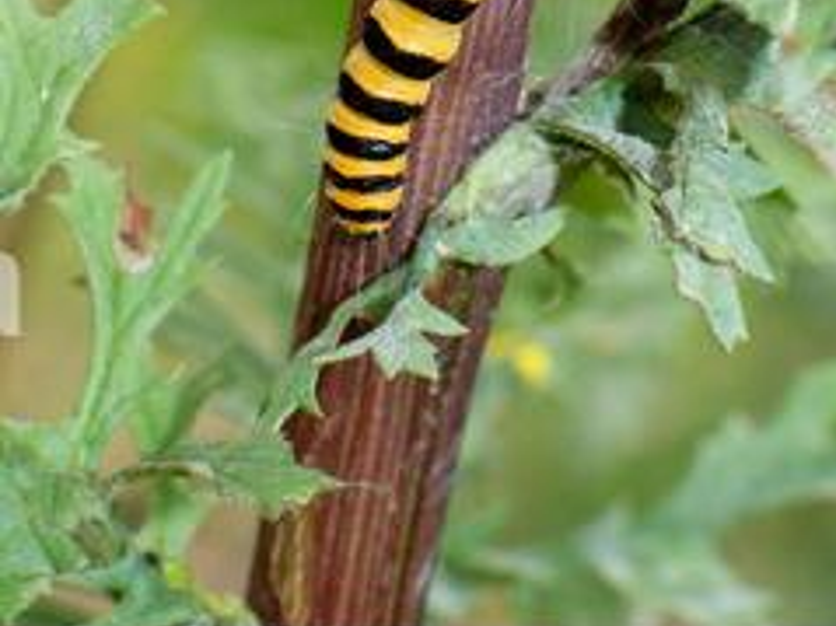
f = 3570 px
Range to the serrated green leaf at column 131, row 288, in meters?
=> around 0.173 meters
What distance separates the surface at column 418, row 89 from the camera, in meters?
=> around 0.159 meters
Camera distance of the surface at column 400, row 22, in meters?
=> around 0.157 meters
Depth reading at the surface at column 421, row 71, in meters?
=> around 0.159 meters
Checking: how far is the surface at column 54, row 117 from my camera right now, in meters?
=> around 0.166 meters
